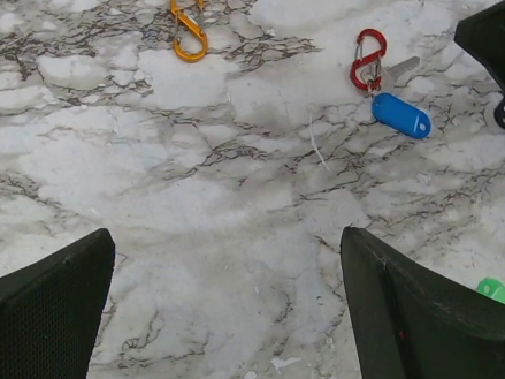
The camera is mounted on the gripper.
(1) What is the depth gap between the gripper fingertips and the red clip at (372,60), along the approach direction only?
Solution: Roughly 19 centimetres
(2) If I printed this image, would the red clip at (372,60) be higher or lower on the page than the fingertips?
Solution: Higher
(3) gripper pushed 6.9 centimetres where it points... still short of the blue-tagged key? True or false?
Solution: True
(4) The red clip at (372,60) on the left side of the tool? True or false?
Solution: False
